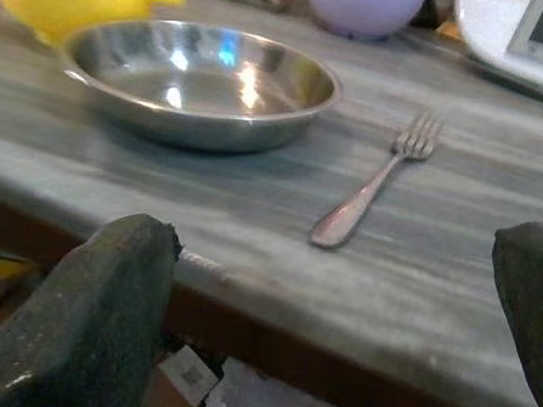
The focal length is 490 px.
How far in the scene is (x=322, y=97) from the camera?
29.1 cm

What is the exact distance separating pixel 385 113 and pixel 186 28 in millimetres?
145

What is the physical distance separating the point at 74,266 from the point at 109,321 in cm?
1.1

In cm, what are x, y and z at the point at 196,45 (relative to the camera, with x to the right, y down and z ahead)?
(-4.9, -10.3, 33.0)

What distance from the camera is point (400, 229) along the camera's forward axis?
8.82 inches

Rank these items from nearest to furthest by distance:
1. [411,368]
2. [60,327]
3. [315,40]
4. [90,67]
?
1. [60,327]
2. [411,368]
3. [90,67]
4. [315,40]

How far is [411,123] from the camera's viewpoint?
0.33 meters

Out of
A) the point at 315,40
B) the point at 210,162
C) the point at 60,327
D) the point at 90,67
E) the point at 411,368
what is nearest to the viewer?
the point at 60,327

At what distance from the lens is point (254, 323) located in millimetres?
179

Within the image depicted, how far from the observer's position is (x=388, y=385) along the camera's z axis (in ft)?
0.53

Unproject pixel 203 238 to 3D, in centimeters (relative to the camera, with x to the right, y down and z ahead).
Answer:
(-2.7, 1.4, 19.7)

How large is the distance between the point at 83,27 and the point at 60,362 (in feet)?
1.01

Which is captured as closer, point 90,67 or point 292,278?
point 292,278

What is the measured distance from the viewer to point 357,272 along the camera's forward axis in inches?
7.58

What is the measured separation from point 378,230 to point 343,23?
1.176 feet

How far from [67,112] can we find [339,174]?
0.484ft

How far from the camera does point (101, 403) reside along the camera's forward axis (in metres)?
0.07

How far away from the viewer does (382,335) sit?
0.17m

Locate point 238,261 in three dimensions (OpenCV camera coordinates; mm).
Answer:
(-12, 22, 189)

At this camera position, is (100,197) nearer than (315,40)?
Yes

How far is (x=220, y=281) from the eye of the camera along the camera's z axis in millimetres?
181

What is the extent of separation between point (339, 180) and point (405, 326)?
0.10 metres

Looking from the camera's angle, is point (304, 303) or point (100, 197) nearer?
point (304, 303)
